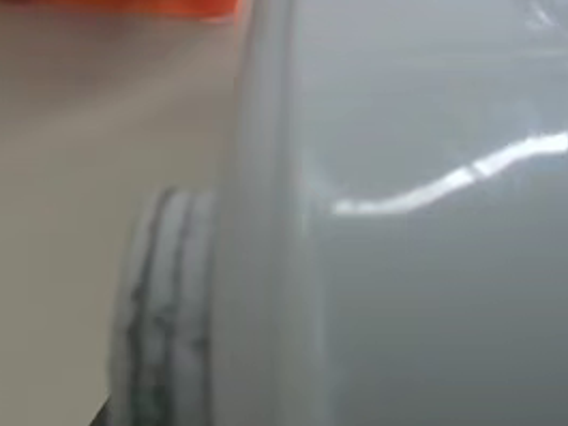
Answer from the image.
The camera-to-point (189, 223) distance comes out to 6.3cm.
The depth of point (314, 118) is 6.3cm.
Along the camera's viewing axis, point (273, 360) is 5.5cm out.
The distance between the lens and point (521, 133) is 6.1cm.
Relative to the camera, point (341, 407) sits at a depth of 5.2cm.
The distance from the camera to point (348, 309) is 5.3cm.
